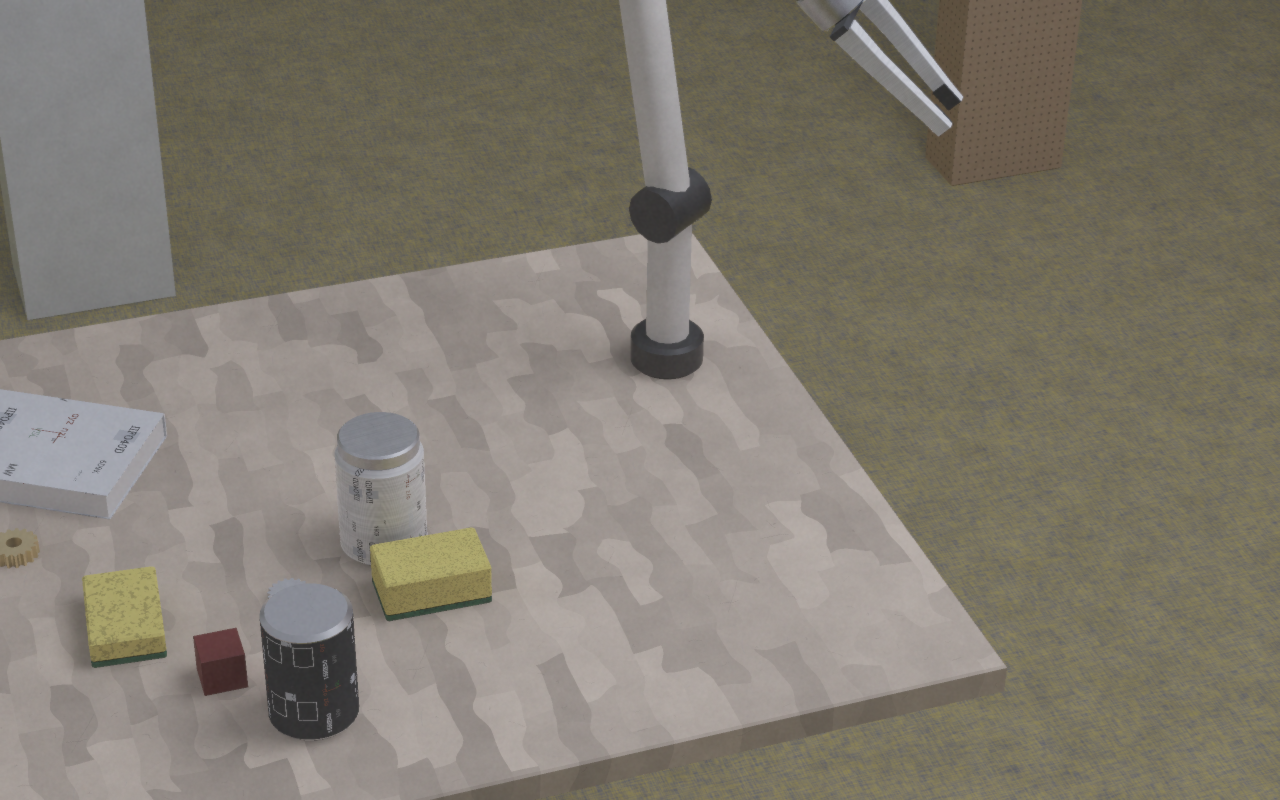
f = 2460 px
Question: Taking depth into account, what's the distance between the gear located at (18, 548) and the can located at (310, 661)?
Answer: Approximately 0.38 meters.

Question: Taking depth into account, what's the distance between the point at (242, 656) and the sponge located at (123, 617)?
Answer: Approximately 0.12 meters.

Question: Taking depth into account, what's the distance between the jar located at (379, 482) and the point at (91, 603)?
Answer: Approximately 0.26 meters.

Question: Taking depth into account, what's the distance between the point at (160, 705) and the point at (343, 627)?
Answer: Approximately 0.19 meters.

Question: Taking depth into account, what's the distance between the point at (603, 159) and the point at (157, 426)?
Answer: Approximately 2.09 meters.

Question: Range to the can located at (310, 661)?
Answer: It's about 1.94 meters away.

